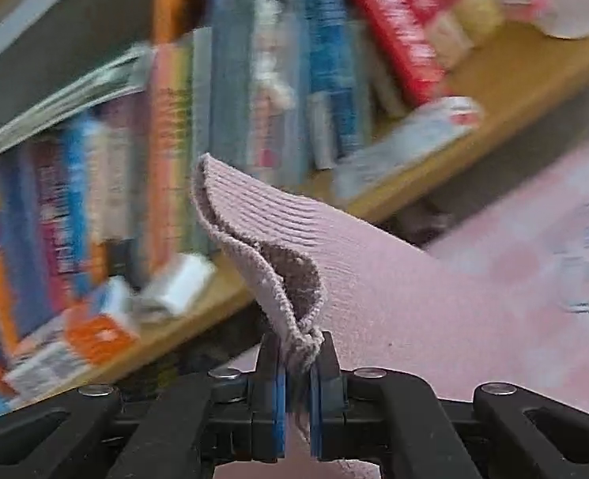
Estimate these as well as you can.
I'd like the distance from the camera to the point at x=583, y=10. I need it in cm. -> 39.3
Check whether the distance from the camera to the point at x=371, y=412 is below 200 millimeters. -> Yes
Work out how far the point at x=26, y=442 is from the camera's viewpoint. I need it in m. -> 0.077
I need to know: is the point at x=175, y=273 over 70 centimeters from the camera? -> No
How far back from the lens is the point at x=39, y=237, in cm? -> 48.7
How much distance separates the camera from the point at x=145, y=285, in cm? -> 51.5
